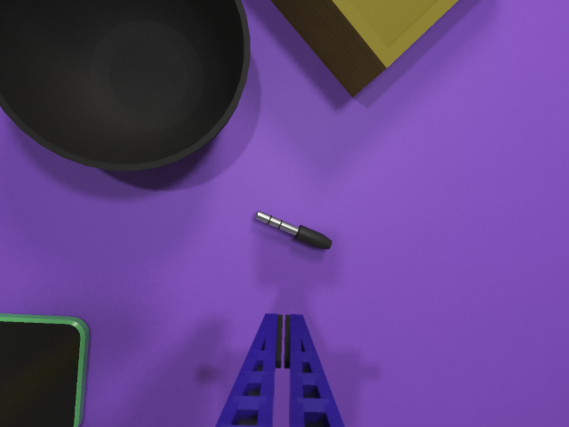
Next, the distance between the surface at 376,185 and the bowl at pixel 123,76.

about 6.9 in

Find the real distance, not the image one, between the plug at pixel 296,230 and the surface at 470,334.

about 6.2 in

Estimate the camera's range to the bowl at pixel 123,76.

about 7.4 in

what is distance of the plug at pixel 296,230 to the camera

about 8.0 in

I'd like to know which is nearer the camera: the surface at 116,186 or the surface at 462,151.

the surface at 116,186

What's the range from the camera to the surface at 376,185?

about 8.6 in

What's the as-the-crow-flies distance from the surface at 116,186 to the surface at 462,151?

about 9.3 in

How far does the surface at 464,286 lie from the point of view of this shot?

about 9.1 in

